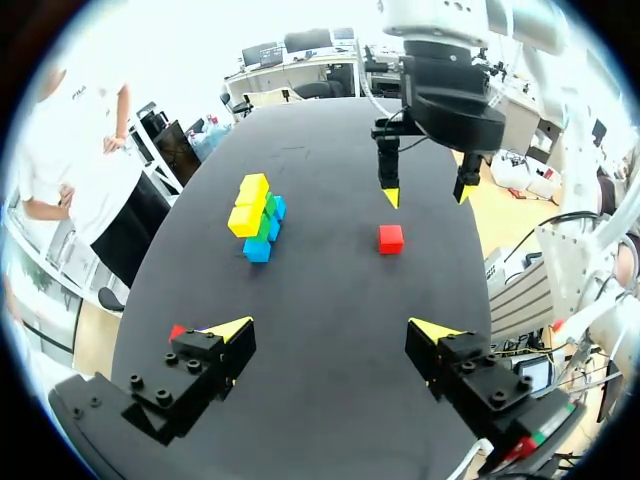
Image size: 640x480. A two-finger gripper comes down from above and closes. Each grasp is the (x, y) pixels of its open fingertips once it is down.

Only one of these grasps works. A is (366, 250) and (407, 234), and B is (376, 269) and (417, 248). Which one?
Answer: A

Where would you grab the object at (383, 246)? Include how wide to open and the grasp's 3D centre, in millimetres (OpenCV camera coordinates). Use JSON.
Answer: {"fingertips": [[371, 244], [405, 242]], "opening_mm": 52, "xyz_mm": [85, -2, 296]}

